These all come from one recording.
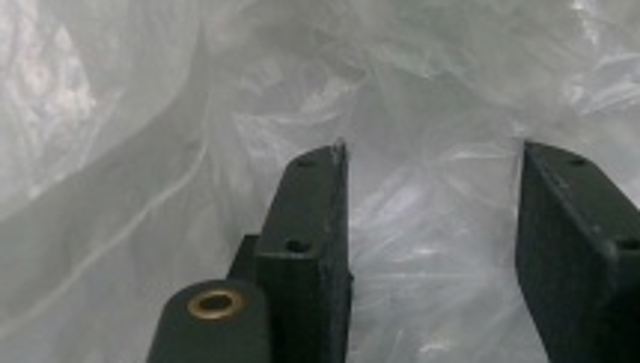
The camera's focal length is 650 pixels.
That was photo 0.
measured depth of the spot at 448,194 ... 4 inches
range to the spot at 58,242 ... 4 inches
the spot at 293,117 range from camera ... 5 inches
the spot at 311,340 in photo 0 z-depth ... 3 inches
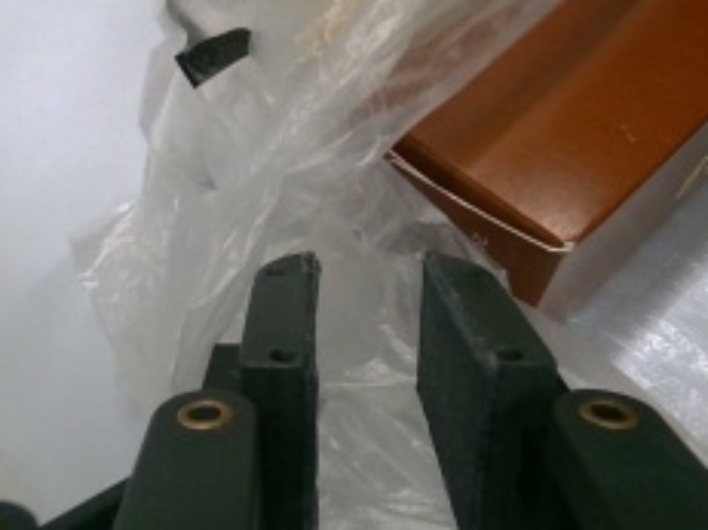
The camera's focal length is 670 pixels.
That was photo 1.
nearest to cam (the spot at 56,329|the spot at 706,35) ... the spot at 706,35
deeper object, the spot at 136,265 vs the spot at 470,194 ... the spot at 136,265
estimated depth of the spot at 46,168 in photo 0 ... 4 inches
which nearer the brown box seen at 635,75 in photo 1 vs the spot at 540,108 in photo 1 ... the spot at 540,108 in photo 1
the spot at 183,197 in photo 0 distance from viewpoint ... 4 inches
